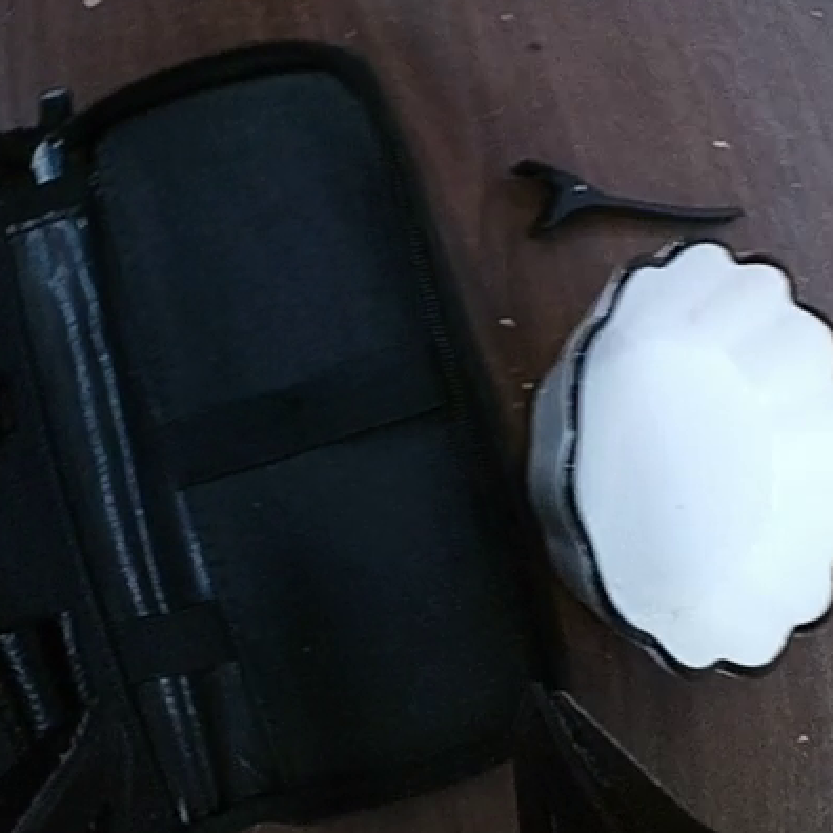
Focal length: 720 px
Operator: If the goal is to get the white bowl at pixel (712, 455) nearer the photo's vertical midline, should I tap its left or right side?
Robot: right
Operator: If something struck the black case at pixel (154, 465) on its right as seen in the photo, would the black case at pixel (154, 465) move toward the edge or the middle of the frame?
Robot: the edge
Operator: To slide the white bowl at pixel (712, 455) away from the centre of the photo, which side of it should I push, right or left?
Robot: left
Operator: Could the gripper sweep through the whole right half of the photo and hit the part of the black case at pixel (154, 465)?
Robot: no
